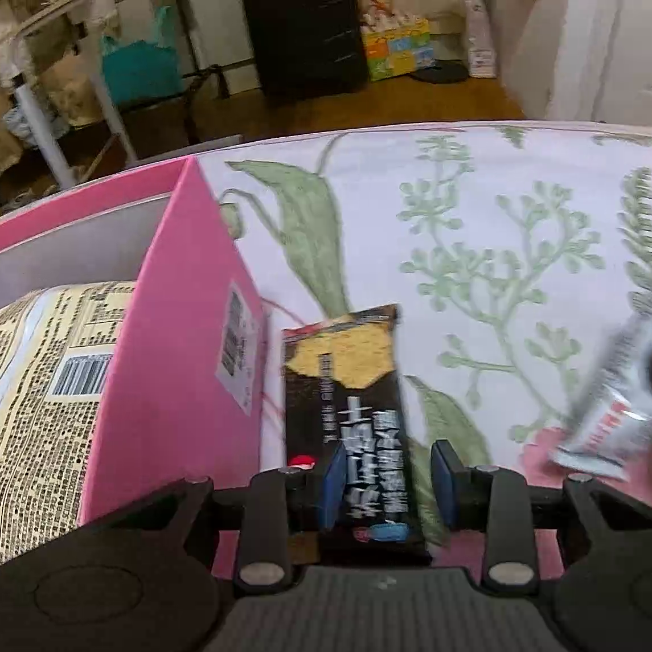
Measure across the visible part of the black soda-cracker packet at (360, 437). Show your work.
Physical size ≈ 5.2 cm
Endpoints: (286, 446), (405, 432)
Size in pixels = √((405 − 286)² + (446 − 432)²) = 120 px
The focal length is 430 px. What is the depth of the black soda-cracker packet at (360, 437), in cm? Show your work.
Depth = focal length × physical size / size in pixels = 430 × 5.2 / 120 = 18.6 cm
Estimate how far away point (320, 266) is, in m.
0.24
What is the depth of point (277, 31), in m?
1.02
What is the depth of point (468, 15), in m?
1.14
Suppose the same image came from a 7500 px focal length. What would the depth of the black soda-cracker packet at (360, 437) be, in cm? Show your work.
Depth = focal length × physical size / size in pixels = 7500 × 5.2 / 120 = 325.0 cm
